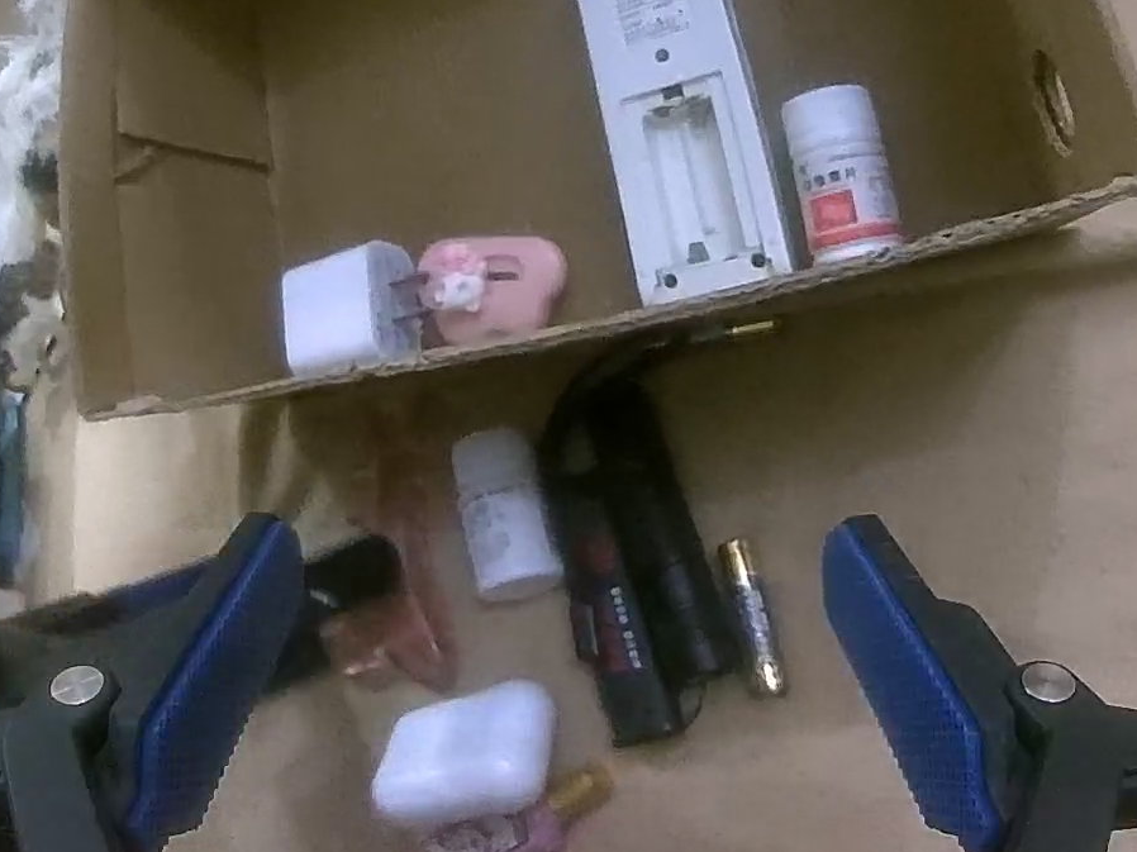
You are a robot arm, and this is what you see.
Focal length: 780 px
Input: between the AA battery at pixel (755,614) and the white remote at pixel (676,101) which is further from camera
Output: the white remote
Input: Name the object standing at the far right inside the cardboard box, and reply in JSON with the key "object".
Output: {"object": "white bottle with a red and white label"}
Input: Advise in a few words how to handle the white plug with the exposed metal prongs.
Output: Grip the body, avoid bending the prongs
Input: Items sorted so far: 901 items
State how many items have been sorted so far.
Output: So far, 901 items have been sorted.
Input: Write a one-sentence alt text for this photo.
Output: A gripper with blue pads reaches toward small household items lying in front of and inside an open cardboard box.
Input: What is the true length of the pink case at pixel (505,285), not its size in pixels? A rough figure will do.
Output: around 0.05m
